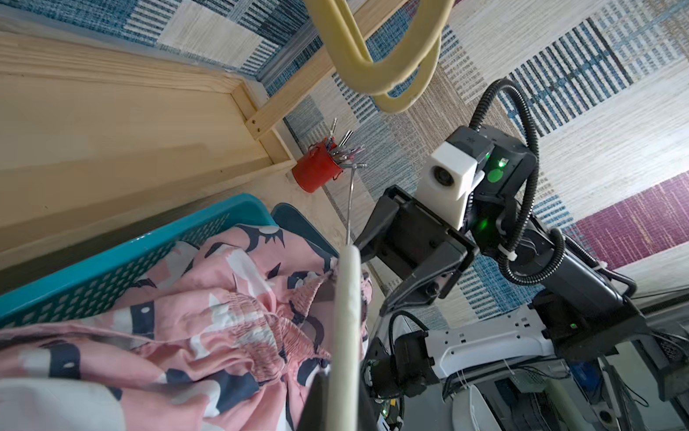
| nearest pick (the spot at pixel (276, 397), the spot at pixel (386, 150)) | The spot at pixel (276, 397). |
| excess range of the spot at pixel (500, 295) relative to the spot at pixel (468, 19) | 9.8 centimetres. |
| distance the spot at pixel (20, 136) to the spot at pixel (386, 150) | 65.2 centimetres. |
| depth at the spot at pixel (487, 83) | 65.5 centimetres. |
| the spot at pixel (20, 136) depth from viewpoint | 29.6 centimetres. |
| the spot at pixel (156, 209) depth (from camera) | 35.1 centimetres. |
